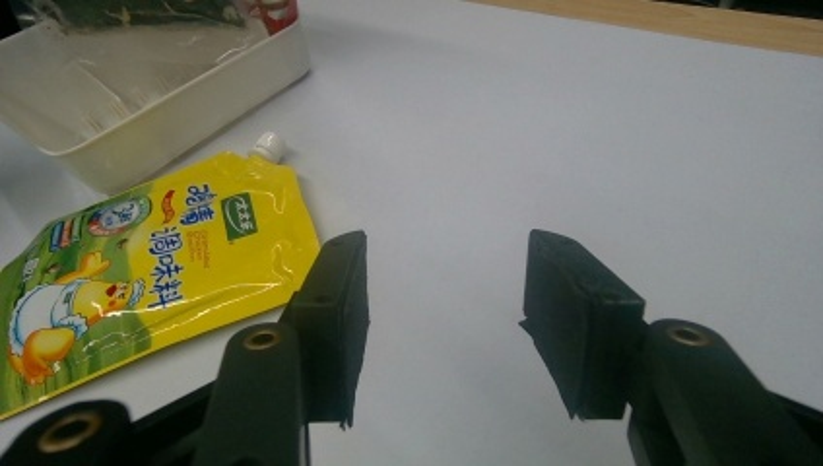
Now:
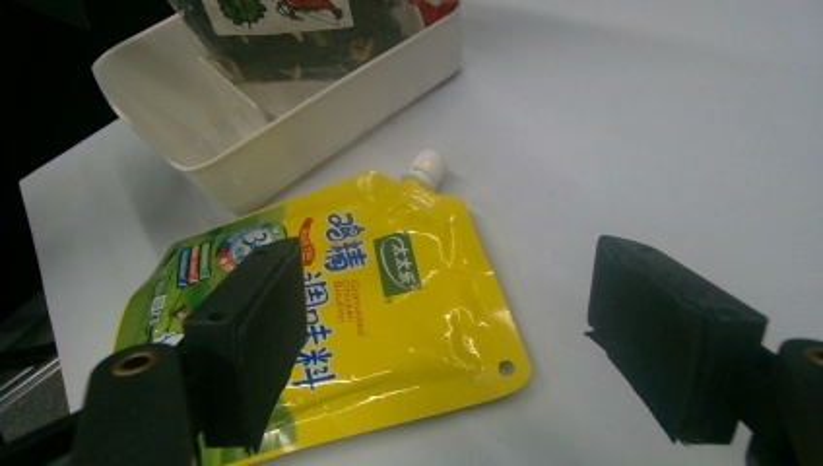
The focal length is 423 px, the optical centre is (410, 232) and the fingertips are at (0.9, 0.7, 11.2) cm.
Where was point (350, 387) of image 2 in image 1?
[194, 303]
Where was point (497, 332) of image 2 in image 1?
[307, 254]
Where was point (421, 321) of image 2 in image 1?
[254, 253]
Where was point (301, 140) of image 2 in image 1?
[164, 129]
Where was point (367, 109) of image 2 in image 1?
[223, 103]
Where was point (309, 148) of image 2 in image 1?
[174, 137]
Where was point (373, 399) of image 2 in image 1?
[212, 309]
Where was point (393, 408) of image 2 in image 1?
[226, 313]
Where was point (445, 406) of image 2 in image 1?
[265, 307]
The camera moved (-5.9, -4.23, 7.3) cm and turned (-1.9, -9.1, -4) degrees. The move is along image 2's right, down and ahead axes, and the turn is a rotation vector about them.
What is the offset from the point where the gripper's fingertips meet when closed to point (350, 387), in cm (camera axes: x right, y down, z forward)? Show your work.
Same point in image 1: (194, 303)
Lens distortion: small
Corrected for the turn = (194, 303) rotated by (1.9, 9.1, 4) degrees = (270, 273)
Shift in y = 273 − 387 = -114 px
Pixels from centre = 273 − 232 = 41 px
Depth = (focal length × move down − pixels from centre × move ahead) ÷ shift = (423 × (-4.23) − 41 × 7.3) ÷ (-114) = (-1789.29 − 299.3) ÷ (-114) = -2088.59 ÷ (-114) = 18.3 cm
Right of the camera = (x − centre x) × depth ÷ focal length = (350 − 410) × 18.3 ÷ 423 = -2.6 cm
Down from the camera = (y − centre y) × depth ÷ focal length = (387 − 232) × 18.3 ÷ 423 = 6.7 cm
From the fingertips = (right, down, depth) − fingertips = (-2.6, 6.7, 18.3) − (0.9, 0.7, 11.2) = (-3.5, 6.0, 7.1) cm
If I closed now, would that point be between the fingertips? no
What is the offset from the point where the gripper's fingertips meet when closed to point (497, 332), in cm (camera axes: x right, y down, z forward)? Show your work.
Same point in image 1: (307, 254)
Lens distortion: small
Corrected for the turn = (307, 254) rotated by (1.9, 9.1, 4) degrees = (375, 235)
Shift in x = 375 − 497 = -122 px
Pixels from centre = 375 − 410 = -35 px
Depth = (focal length × move right − pixels from centre × move ahead) ÷ shift = (423 × (-5.9) − (-35) × 7.3) ÷ (-122) = (-2495.7 − (-255.5)) ÷ (-122) = -2240.2 ÷ (-122) = 18.4 cm
Right of the camera = (x − centre x) × depth ÷ focal length = (497 − 410) × 18.4 ÷ 423 = 3.8 cm
Down from the camera = (y − centre y) × depth ÷ focal length = (332 − 232) × 18.4 ÷ 423 = 4.3 cm
From the fingertips = (right, down, depth) − fingertips = (3.8, 4.3, 18.4) − (0.9, 0.7, 11.2) = (2.9, 3.6, 7.2) cm
If I closed now, would that point be between the fingertips? no
